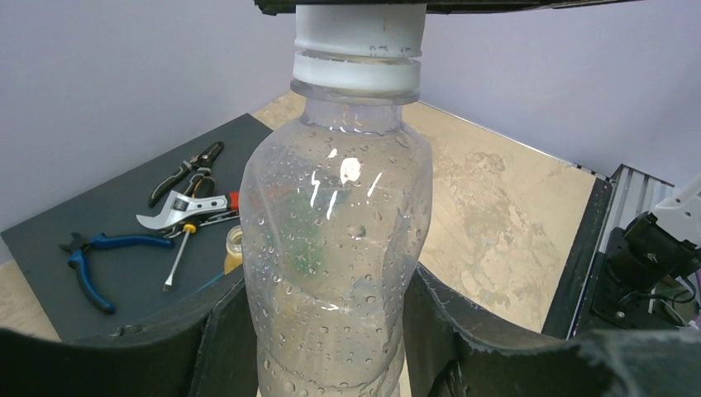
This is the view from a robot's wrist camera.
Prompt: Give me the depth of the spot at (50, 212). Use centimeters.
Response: 54.4 centimeters

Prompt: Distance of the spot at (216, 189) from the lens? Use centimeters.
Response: 59.5 centimeters

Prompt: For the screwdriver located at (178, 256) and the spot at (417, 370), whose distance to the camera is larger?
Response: the screwdriver located at (178, 256)

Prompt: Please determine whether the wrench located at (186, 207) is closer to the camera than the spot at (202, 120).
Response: yes

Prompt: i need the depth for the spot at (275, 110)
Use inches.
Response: 32.8 inches

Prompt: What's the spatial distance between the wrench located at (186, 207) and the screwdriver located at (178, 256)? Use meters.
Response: 0.077 meters

